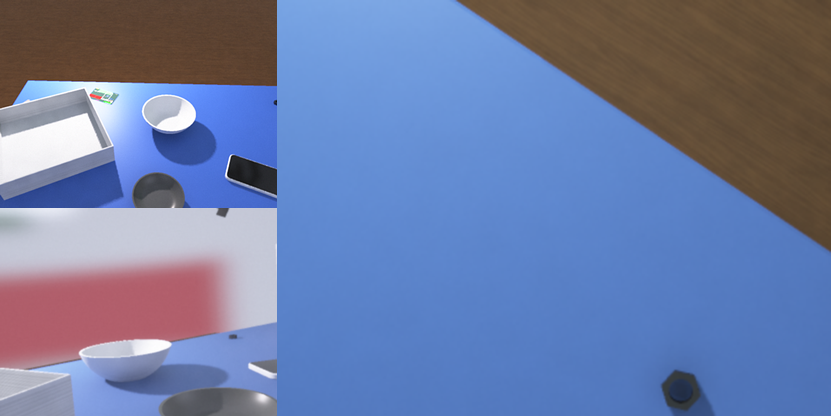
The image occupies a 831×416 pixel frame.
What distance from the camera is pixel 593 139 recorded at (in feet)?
1.406

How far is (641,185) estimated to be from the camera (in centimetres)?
42.4

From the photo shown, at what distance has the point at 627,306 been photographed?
420 millimetres

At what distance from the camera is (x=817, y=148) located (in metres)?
1.260

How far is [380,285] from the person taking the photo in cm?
43.6

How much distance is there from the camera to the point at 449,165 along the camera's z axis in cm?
43.7

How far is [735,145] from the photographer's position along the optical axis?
1.276 metres

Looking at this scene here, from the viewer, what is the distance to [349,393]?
1.424ft

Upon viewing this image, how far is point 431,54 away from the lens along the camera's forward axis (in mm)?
443
